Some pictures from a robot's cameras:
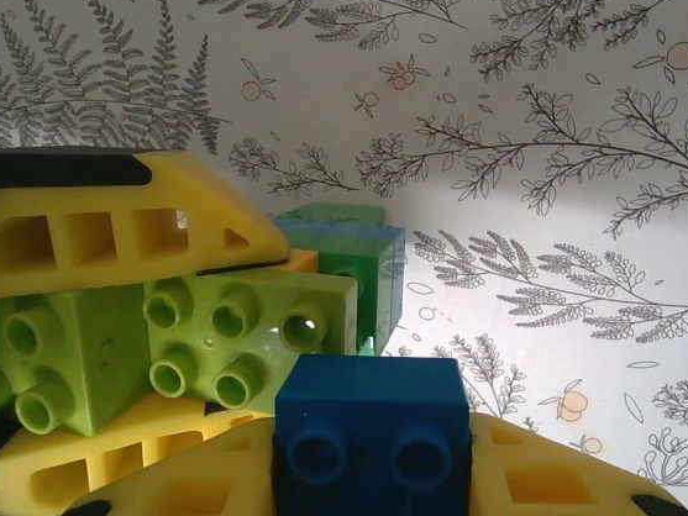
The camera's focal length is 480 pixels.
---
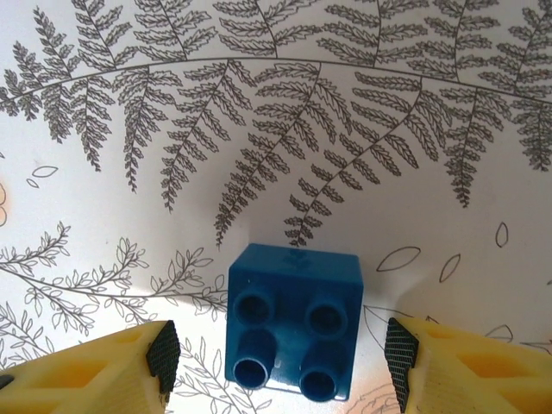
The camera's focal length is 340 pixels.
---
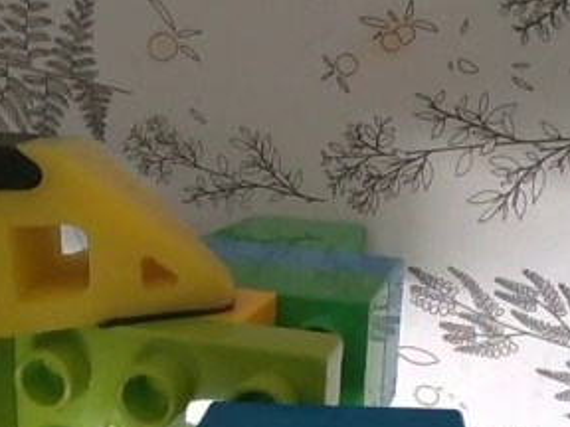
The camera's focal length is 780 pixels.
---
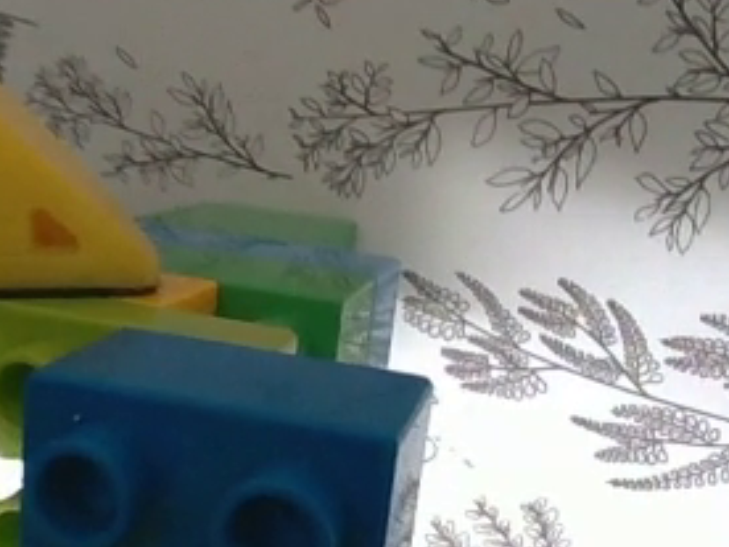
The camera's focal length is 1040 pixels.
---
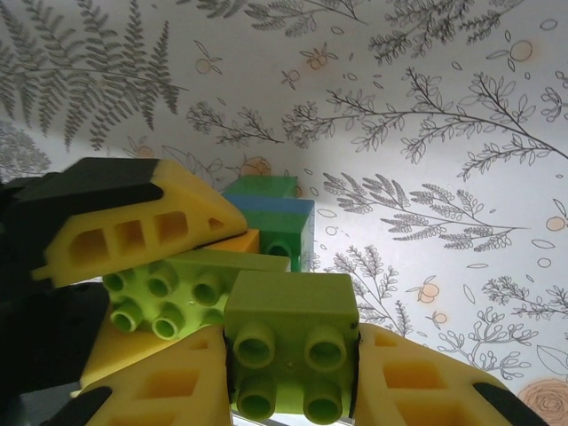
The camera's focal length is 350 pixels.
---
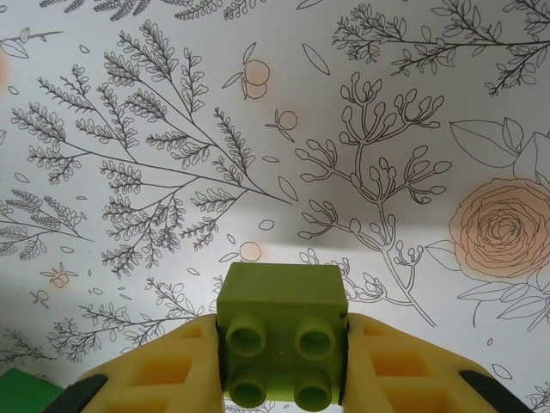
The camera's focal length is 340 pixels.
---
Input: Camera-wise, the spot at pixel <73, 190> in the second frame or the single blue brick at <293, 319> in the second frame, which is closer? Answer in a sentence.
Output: For the spot at pixel <73, 190> in the second frame versus the single blue brick at <293, 319> in the second frame, closer to the camera is the single blue brick at <293, 319> in the second frame.
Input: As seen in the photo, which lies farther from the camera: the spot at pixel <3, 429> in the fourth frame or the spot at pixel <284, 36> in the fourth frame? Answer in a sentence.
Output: Comparing the spot at pixel <284, 36> in the fourth frame and the spot at pixel <3, 429> in the fourth frame, the more distant object is the spot at pixel <284, 36> in the fourth frame.
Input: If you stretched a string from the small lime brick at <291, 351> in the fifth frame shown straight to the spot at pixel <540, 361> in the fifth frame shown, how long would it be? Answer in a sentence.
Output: The actual distance between the small lime brick at <291, 351> in the fifth frame shown and the spot at pixel <540, 361> in the fifth frame shown is close to 0.204 m.
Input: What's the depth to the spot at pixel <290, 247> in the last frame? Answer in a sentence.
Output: The depth of the spot at pixel <290, 247> in the last frame is 0.137 m.
